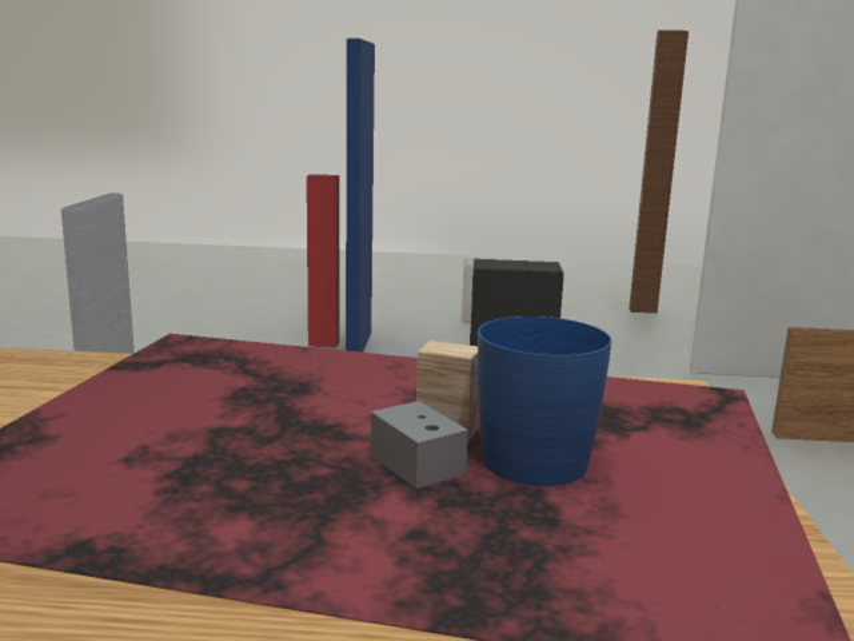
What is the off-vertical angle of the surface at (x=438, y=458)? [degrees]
0

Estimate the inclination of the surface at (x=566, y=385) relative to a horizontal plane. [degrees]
87

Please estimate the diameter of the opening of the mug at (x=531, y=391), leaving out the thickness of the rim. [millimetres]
90

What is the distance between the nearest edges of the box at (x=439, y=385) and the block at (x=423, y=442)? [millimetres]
9

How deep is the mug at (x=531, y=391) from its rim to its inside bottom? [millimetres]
95

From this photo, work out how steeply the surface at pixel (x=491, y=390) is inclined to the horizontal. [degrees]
86

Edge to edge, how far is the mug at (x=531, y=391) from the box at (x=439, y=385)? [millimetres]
10

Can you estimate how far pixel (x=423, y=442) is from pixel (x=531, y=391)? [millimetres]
80

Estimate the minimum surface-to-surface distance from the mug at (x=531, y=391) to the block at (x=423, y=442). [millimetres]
14

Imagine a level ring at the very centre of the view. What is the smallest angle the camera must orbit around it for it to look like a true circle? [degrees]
74

